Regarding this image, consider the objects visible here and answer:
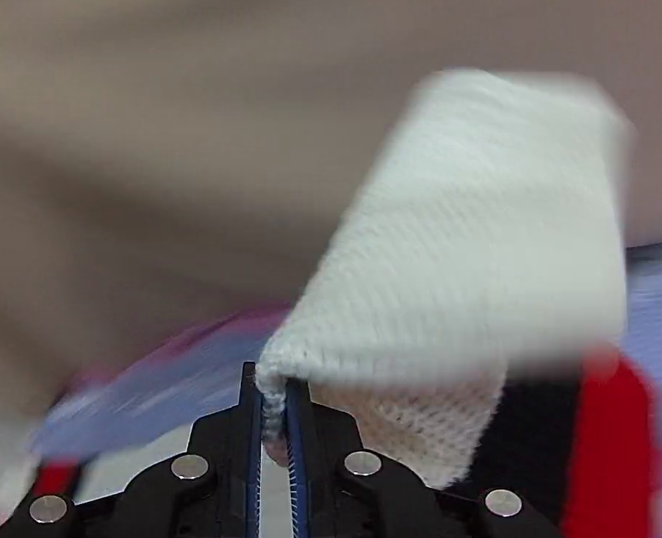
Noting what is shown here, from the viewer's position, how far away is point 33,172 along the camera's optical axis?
44.4cm

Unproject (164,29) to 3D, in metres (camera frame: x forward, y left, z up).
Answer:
(0.275, 0.114, 0.172)

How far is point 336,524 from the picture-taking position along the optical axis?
0.07 meters

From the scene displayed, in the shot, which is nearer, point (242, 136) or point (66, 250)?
point (242, 136)

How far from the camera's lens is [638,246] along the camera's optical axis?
28.8 cm

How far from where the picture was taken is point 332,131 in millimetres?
319

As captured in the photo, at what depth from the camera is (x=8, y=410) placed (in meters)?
0.64

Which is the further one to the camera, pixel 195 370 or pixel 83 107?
pixel 195 370

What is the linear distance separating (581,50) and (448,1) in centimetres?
8.9

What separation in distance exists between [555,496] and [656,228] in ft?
0.69

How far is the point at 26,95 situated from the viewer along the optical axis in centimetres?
34.7

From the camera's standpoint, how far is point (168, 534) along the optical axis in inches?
2.34

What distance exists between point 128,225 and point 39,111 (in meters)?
0.18

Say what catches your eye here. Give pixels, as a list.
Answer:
- sleeve (472, 241)

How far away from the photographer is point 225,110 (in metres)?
0.32

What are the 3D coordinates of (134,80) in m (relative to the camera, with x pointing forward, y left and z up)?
(0.319, 0.155, 0.154)

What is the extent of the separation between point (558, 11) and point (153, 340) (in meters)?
0.64

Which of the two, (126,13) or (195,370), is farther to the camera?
(195,370)
